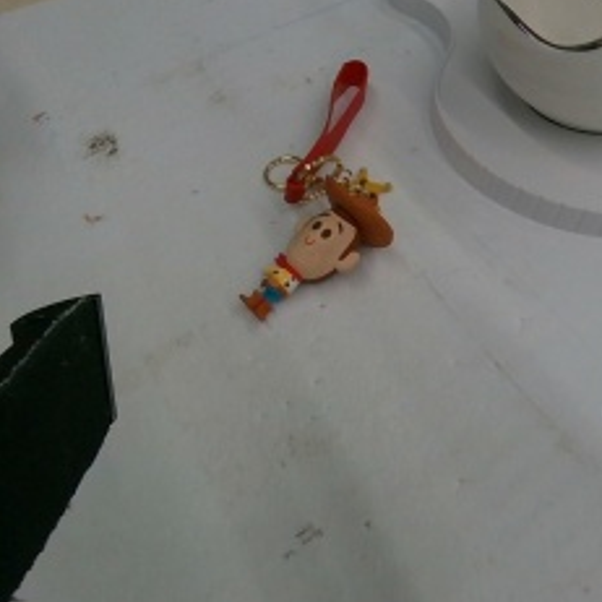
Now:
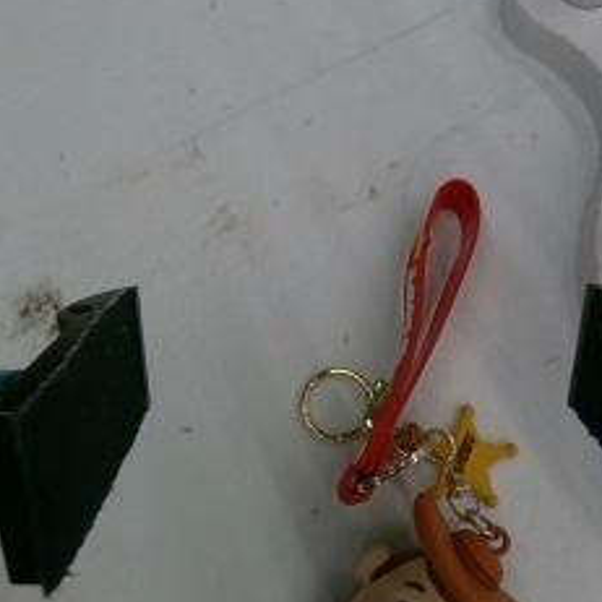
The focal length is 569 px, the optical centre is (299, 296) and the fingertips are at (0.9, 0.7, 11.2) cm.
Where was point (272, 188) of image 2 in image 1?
[247, 82]
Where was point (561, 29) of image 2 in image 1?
out of view
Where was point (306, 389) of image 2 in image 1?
[268, 168]
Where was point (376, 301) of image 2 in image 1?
[310, 127]
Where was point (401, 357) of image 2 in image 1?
[320, 135]
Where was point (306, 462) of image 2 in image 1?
[266, 201]
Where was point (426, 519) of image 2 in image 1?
[330, 182]
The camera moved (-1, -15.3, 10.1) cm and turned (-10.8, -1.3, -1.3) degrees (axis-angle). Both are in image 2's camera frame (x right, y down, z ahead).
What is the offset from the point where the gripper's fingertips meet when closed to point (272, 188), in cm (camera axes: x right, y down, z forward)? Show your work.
Same point in image 1: (247, 82)
Lens distortion: small
Without the rotation = (247, 82) rotated by (10.8, 1.3, 1.3) degrees = (262, -52)
Disparity in y = -52 - 188 = -240 px
Pixels from centre = -52 - 296 = -348 px
Depth = (focal length * move down - pixels from centre * move ahead) / disparity = (569 * (-15.3) - (-348) * 10.1) / (-240) = (-8705.7 - (-3514.8)) / (-240) = -5190.9 / (-240) = 21.6 cm
Right of the camera = (x - centre x) * depth / focal length = (272 - 299) * 21.6 / 569 = -1.0 cm
Down from the camera = (y - centre y) * depth / focal length = (188 - 296) * 21.6 / 569 = -4.1 cm
From the fingertips = (right, down, depth) - fingertips = (-1.0, -4.1, 21.6) - (0.9, 0.7, 11.2) = (-1.9, -4.8, 10.4) cm
If I closed now, would that point be between the fingertips? no
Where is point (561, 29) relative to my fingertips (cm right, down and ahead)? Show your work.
Same point in image 1: out of view, so can't triangulate
Estimated depth ≈ 21.4 cm
Right of the camera ≈ 10.0 cm
Down from the camera ≈ -10.1 cm
From the fingertips = (right, down, depth) - fingertips = (10.0, -10.1, 21.4) - (0.9, 0.7, 11.2) = (9.1, -10.8, 10.2) cm
If I closed now, would that point be between the fingertips? no
